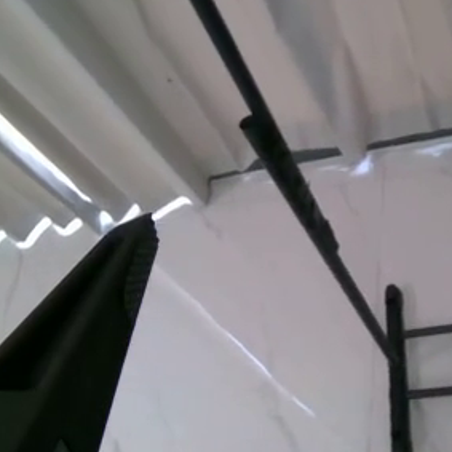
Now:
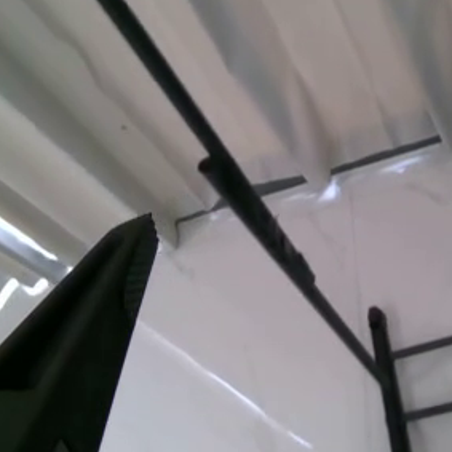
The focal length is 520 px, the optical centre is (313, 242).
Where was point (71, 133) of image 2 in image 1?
[117, 80]
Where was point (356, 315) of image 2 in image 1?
[374, 291]
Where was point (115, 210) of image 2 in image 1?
[151, 160]
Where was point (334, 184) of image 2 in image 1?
[368, 159]
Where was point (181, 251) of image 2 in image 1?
[210, 208]
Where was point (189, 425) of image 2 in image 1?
[200, 375]
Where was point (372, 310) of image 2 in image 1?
[390, 288]
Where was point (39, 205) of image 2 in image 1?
[79, 147]
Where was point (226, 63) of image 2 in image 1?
[276, 26]
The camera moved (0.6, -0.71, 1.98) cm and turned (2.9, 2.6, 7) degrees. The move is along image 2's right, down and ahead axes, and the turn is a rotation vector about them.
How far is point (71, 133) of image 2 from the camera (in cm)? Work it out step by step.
Match in image 1: (117, 80)
Lens distortion: small
With the camera's turn undone = (117, 80) rotated by (-2.9, -2.6, -7) degrees = (75, 132)
Disparity in x = 75 - 71 = 4 px, too small to triangulate
Depth by eye ≈ 136.7 cm
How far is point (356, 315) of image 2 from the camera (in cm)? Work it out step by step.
Match in image 1: (374, 291)
Lens distortion: small
With the camera's turn undone = (374, 291) rotated by (-2.9, -2.6, -7) degrees = (358, 311)
Disparity in y = 311 - 315 = -4 px, too small to triangulate
Depth by eye ≈ 128.9 cm
